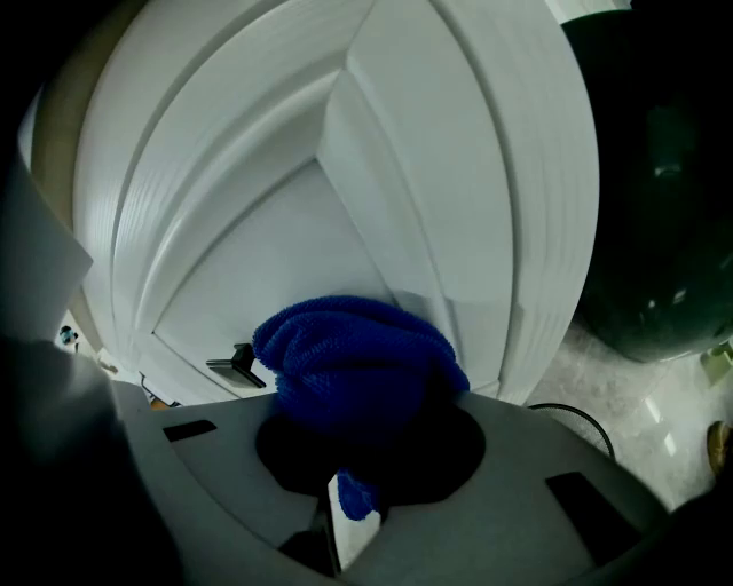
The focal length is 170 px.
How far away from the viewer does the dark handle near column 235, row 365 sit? That's 3.3 inches.
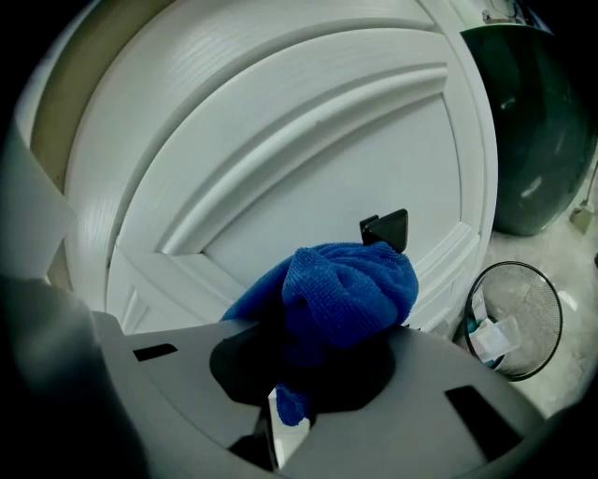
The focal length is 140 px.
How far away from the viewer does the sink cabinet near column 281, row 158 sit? That's 1.9 inches.
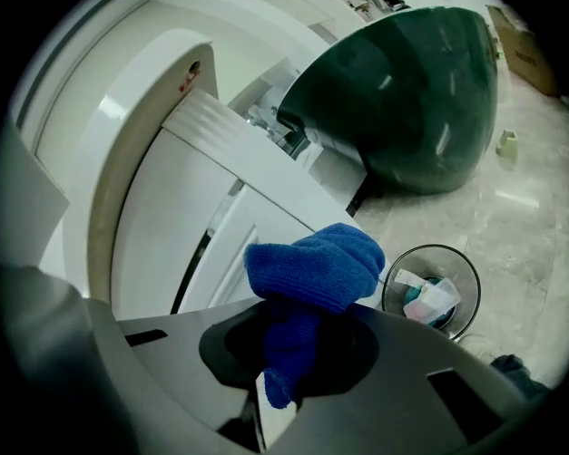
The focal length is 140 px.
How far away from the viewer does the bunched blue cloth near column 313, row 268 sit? That's 2.6 inches.
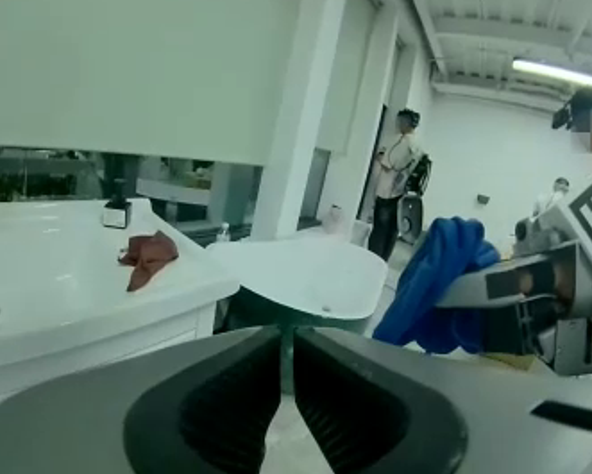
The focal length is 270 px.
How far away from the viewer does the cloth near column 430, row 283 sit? That's 8.2 inches.
